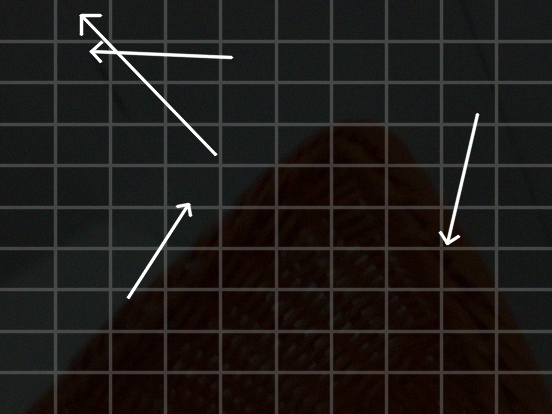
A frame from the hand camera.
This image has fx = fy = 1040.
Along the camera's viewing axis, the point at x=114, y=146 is 32.1in out.
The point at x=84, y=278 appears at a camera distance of 35.0in.
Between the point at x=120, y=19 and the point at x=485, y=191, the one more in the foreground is the point at x=485, y=191.
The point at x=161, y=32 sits 24.4in from the camera.
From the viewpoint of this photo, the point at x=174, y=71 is 25.4in away.
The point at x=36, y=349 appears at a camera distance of 32.0in.
